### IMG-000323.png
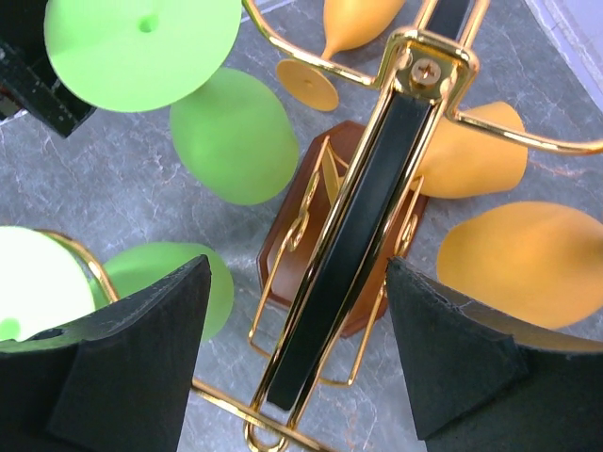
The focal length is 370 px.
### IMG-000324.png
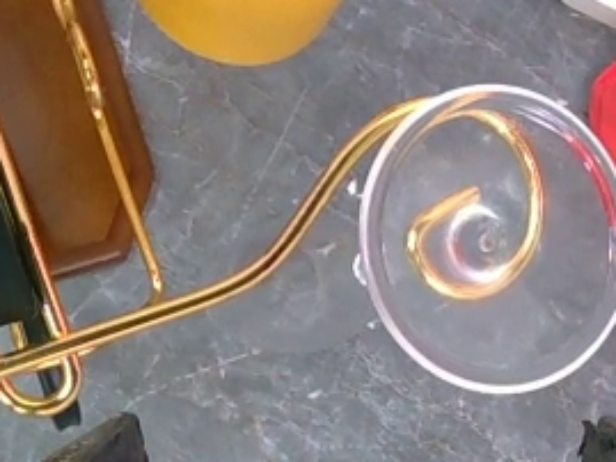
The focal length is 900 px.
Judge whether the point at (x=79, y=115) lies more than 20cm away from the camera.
Yes
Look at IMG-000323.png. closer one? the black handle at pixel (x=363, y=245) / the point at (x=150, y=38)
The black handle at pixel (x=363, y=245)
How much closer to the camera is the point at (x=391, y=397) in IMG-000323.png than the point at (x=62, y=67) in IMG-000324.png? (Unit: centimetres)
6.9cm
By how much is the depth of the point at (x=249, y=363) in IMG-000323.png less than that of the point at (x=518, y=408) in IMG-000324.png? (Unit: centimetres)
10.1cm
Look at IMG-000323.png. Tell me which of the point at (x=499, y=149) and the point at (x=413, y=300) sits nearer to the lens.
The point at (x=413, y=300)
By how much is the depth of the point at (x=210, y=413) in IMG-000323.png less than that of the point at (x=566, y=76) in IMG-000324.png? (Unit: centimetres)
13.6cm
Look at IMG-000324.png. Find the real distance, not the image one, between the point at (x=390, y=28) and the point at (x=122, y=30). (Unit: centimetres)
Approx. 13.3cm
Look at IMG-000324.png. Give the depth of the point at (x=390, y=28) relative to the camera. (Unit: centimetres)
Approx. 47.1cm
